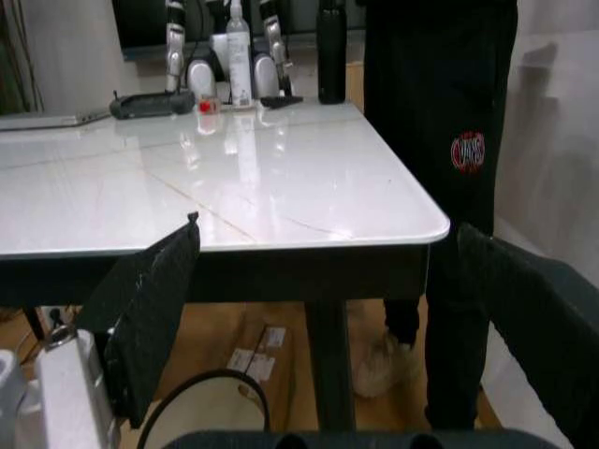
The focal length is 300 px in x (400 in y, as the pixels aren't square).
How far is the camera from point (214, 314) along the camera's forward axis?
1494 mm

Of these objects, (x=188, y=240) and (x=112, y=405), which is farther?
(x=188, y=240)

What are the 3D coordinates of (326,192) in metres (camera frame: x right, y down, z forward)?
(0.028, -0.026, 0.302)

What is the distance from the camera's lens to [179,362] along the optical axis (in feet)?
4.135

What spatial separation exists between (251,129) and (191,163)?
18.2cm

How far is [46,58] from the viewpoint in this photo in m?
2.451

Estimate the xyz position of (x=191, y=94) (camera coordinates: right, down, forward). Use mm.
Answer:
(-290, -271, 823)

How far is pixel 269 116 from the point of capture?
67.8 centimetres

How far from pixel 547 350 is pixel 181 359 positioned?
137.4 cm

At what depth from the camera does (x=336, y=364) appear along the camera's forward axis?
335mm

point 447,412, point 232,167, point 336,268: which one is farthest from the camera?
point 447,412

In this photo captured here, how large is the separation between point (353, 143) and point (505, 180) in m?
0.862

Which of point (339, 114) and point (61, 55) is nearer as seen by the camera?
point (339, 114)

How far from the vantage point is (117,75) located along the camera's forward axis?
2.479m

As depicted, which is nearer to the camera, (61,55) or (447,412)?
(447,412)

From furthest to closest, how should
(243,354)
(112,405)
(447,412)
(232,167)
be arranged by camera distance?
(243,354) > (447,412) > (232,167) > (112,405)

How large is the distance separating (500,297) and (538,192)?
1.027m

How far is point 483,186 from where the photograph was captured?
2.105 ft

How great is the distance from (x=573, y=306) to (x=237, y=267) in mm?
198

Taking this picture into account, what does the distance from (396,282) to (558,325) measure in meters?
0.160

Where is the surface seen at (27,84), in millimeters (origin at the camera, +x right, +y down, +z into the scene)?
(-2208, -875, 2444)

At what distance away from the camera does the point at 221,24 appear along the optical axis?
1.031 m

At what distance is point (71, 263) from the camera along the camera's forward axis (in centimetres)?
24.2
